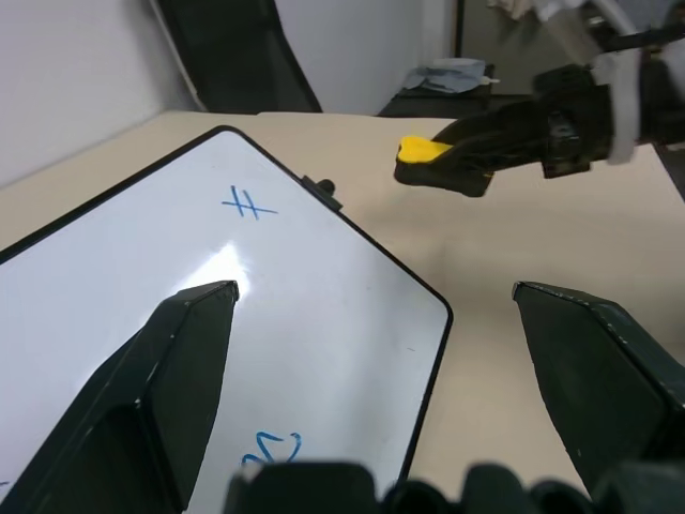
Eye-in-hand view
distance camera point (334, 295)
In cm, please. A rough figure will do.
Approximately 24 cm
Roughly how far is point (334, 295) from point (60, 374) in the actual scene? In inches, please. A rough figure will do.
Approximately 5 in
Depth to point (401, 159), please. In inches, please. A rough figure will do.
Approximately 11 in
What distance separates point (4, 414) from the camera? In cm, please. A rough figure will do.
Approximately 14 cm
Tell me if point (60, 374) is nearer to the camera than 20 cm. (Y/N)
Y
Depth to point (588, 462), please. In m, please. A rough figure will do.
Approximately 0.07 m
